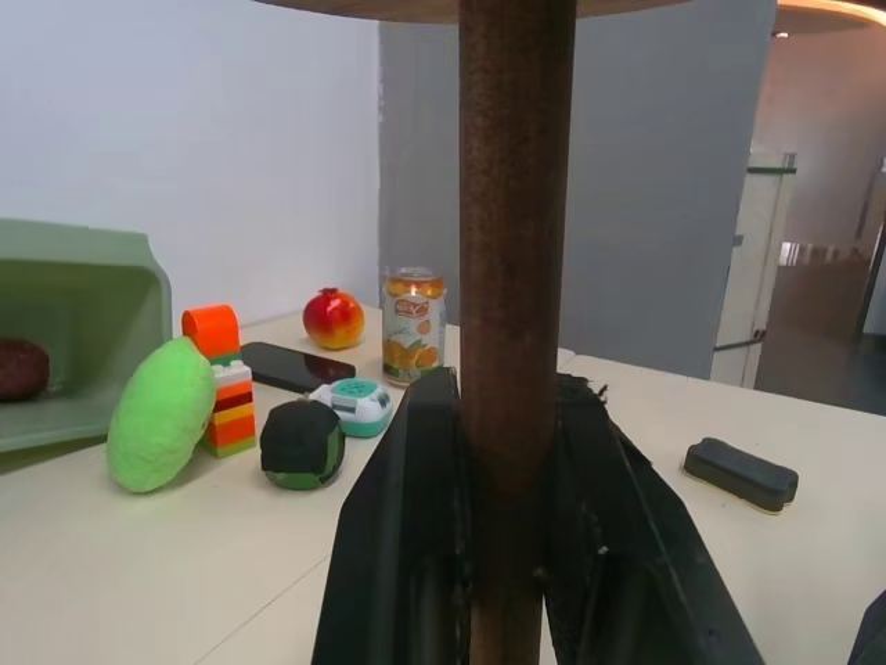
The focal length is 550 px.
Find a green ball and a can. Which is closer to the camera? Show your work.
Green ball: pixel (303, 445), depth ≈ 36.3 cm
Can: pixel (413, 323), depth ≈ 53.8 cm
Compare the depths: 36.3 < 53.8
Closer to the camera: green ball
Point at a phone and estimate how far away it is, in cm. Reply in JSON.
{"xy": [295, 369], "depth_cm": 56.9}
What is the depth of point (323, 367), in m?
0.58
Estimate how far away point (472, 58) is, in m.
0.06
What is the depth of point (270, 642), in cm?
26.1
